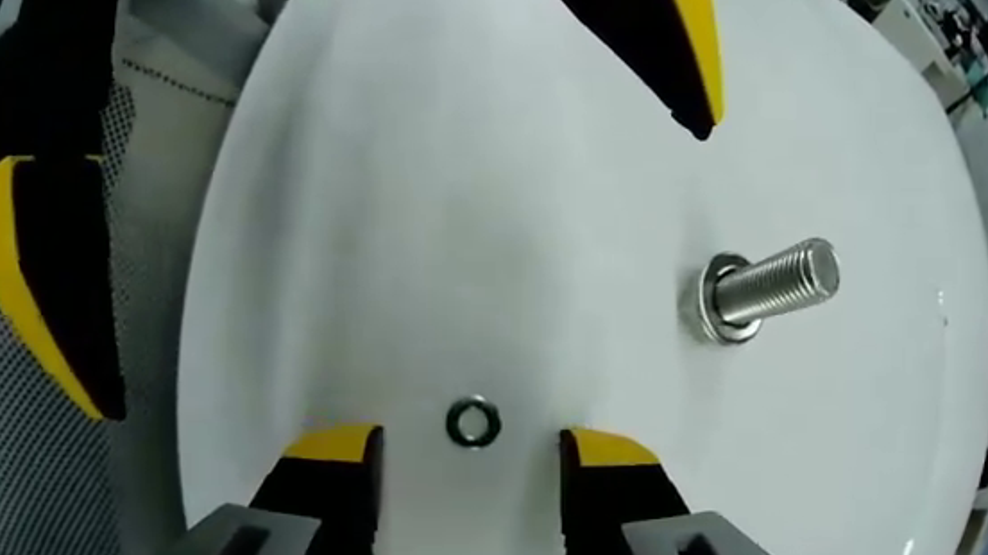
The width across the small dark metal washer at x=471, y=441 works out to 0.019 m.
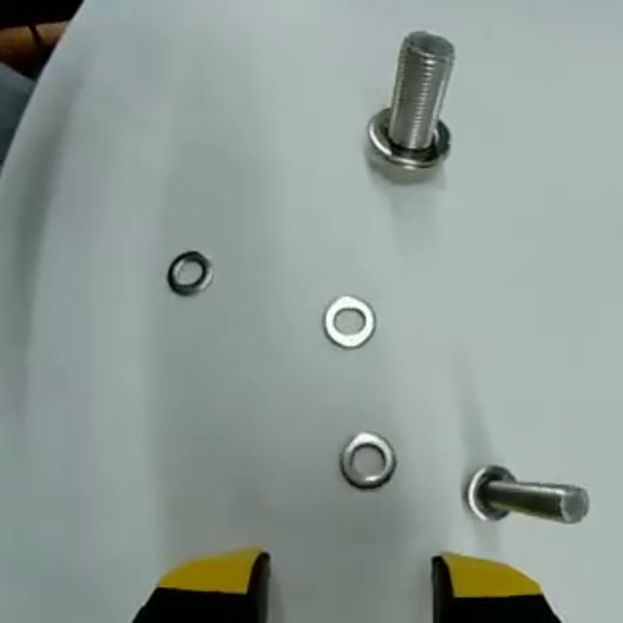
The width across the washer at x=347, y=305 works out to 0.018 m.
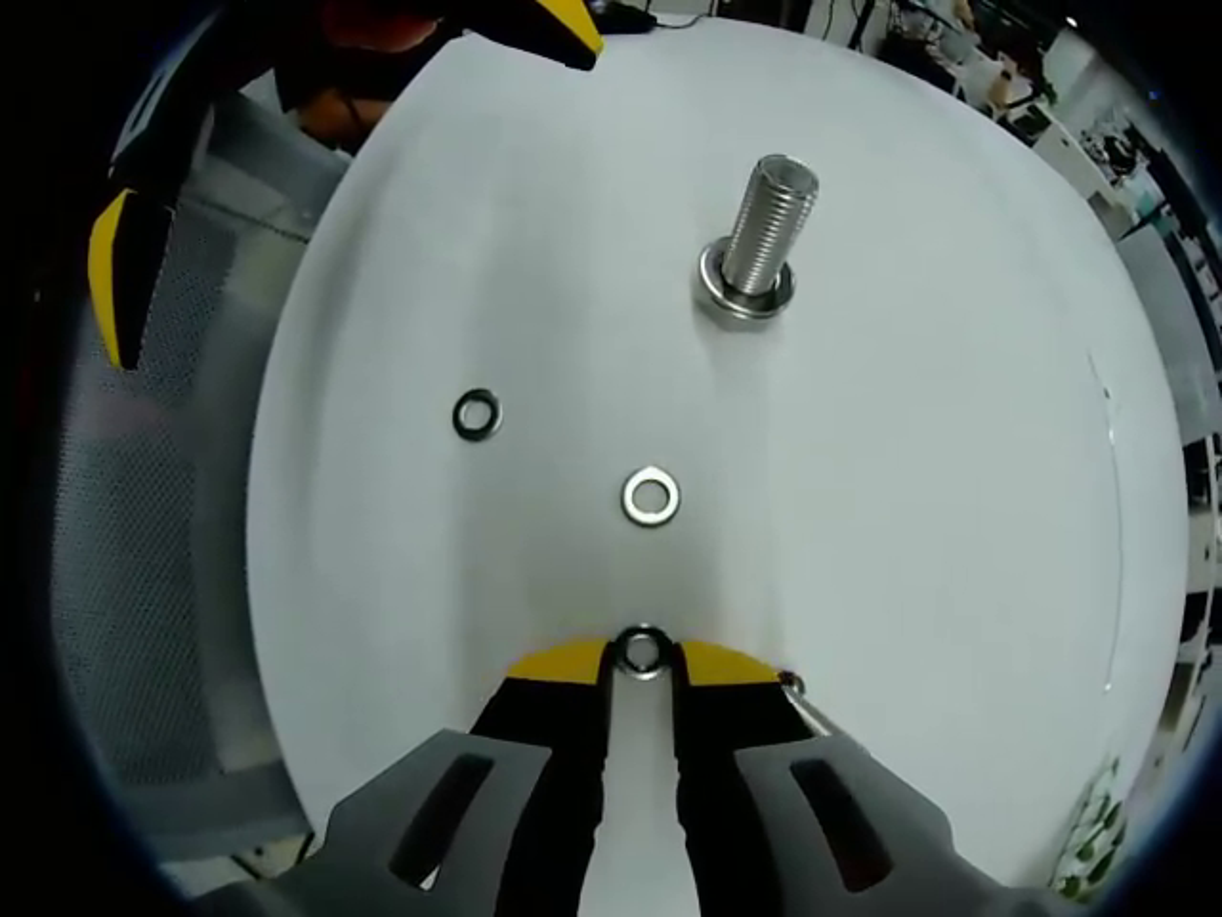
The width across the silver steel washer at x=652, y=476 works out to 0.018 m.
